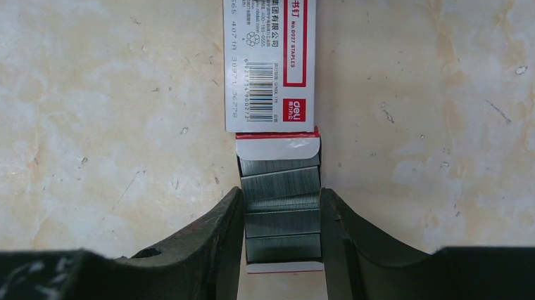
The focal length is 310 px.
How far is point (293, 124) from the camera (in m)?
0.134
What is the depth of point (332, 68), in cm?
14.3
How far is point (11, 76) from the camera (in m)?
0.137
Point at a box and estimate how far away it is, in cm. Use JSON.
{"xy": [269, 26], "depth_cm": 12.7}
